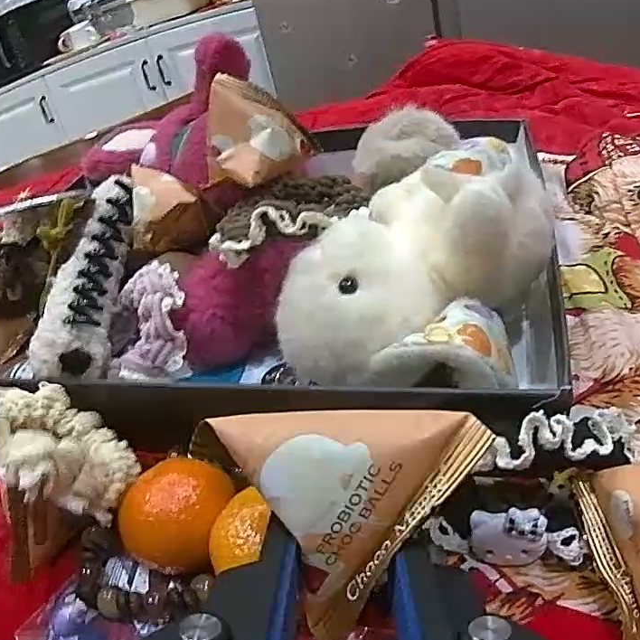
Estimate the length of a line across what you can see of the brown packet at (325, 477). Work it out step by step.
Actual size ≈ 4.1 cm
Edge pixels: (244, 416), (407, 538)
Apparent size = √((407 - 244)² + (538 - 416)²) = 204 px
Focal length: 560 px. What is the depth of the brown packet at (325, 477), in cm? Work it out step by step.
Depth = focal length · actual size / apparent size = 560 · 4.1 / 204 = 11.3 cm
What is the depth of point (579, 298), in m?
0.219
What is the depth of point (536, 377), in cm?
17.1
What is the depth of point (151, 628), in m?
0.150
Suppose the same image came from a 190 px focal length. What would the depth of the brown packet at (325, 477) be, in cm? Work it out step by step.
Depth = focal length · actual size / apparent size = 190 · 4.1 / 204 = 3.8 cm
